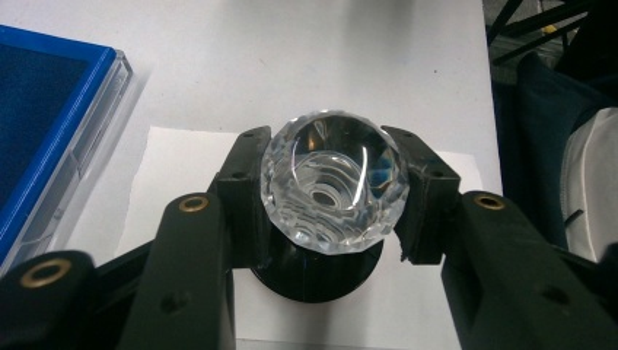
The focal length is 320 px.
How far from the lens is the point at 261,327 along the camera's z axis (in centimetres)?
11.5

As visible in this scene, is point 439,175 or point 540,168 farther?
point 540,168

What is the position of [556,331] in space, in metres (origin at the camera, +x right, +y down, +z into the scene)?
(0.036, 0.023, 0.046)

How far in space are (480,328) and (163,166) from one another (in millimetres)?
124

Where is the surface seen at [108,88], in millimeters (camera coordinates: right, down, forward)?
(-86, -37, 134)

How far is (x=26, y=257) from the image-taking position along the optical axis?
0.108 metres

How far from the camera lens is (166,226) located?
0.225 feet

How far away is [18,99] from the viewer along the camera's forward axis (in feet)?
0.401

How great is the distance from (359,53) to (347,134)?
0.331 feet

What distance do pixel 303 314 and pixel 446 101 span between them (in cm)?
12.7

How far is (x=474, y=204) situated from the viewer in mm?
74

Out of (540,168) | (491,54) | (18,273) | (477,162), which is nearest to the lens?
(18,273)

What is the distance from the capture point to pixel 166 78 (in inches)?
5.96

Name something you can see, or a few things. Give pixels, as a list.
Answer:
- clear faceted crystal knob [331,178]

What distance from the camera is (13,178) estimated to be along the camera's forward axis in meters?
0.110

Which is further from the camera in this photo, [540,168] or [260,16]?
[540,168]

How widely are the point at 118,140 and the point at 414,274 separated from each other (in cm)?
13.7

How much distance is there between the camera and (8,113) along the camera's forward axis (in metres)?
0.119
